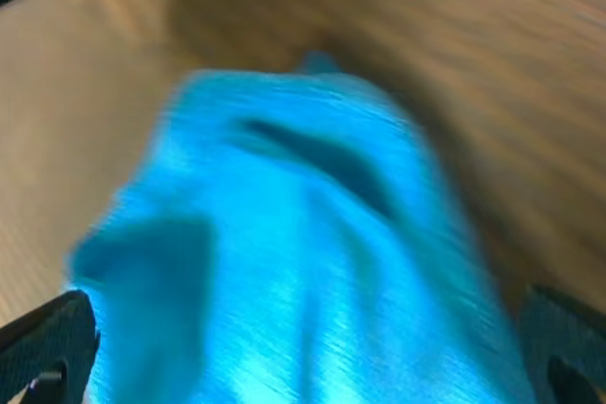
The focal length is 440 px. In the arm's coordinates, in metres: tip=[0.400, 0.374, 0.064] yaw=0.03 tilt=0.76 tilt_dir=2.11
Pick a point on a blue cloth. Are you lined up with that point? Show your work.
Blue cloth: pixel (276, 267)
Going straight down, the gripper lands at: (358, 306)
Error right in the picture ≈ -0.028 m
Error up in the picture ≈ 0.012 m
Picture right, in the arm's axes = (cos(yaw), sin(yaw)) = (cos(0.03), sin(0.03)) = (1.000, 0.030)
Picture up, in the arm's axes = (-sin(yaw), cos(yaw)) = (-0.030, 1.000)
Move = error right × picture right + error up × picture up = -0.028 × (1.000, 0.030) + 0.012 × (-0.030, 1.000) = (-0.028, 0.011) m
Goal = tip + move = (0.400, 0.374) + (-0.028, 0.011) = (0.372, 0.385) m
Distance to move = √((-0.028)² + 0.011²) = 0.030 m
Lined up (within 0.02 m)? 0.030 ≥ 0.02, so no
